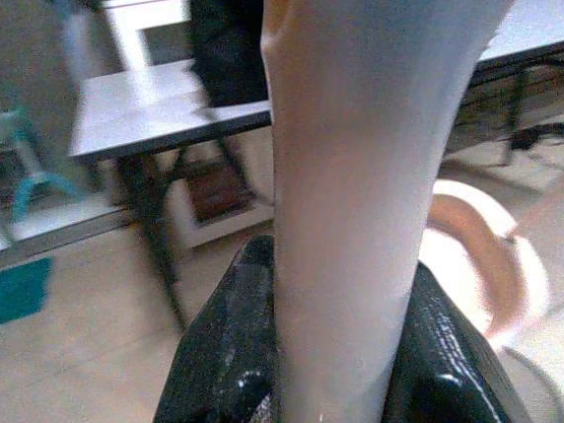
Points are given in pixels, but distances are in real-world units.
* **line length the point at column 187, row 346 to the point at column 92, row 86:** 0.943 m
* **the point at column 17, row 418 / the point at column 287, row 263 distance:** 1.070 m
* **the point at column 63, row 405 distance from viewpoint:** 0.864 m
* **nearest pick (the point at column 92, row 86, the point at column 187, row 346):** The point at column 187, row 346
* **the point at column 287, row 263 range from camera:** 0.061 m
